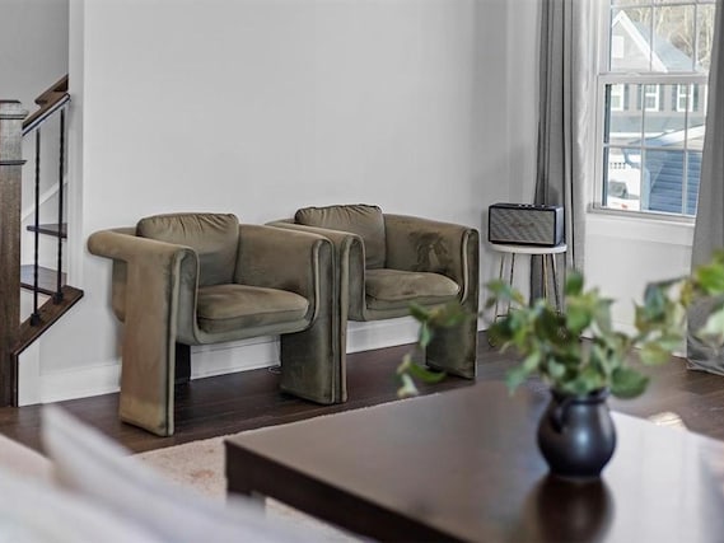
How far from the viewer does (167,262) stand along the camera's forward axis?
4607 millimetres

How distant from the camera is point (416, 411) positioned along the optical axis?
10.6 ft

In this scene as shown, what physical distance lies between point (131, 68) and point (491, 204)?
7.74 ft

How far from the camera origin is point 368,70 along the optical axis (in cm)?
616

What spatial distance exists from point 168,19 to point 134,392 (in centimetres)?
168

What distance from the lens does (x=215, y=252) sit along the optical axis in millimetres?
5297

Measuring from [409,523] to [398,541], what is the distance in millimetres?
46

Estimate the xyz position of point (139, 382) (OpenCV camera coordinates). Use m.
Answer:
(-0.86, 0.43, 4.75)

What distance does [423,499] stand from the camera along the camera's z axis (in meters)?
2.52

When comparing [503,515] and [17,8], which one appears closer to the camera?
[503,515]

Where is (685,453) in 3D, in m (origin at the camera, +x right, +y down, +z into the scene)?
(0.77, 0.44, 2.92)

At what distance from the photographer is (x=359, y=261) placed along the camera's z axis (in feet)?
17.1

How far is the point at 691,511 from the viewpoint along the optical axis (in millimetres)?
2508

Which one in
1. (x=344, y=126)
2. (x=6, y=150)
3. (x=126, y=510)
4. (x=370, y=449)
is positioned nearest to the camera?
(x=126, y=510)

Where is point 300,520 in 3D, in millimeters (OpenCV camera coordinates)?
(-186, 760, 3727)

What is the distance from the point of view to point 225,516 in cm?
143

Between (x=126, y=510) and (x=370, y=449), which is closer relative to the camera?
(x=126, y=510)

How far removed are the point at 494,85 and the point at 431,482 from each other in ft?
14.4

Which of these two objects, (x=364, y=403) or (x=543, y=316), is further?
(x=364, y=403)

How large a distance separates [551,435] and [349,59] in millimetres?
3775

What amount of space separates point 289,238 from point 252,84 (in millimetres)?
922

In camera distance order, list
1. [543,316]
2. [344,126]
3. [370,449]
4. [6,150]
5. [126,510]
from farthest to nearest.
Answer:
1. [344,126]
2. [6,150]
3. [370,449]
4. [543,316]
5. [126,510]

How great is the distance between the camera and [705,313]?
594 centimetres
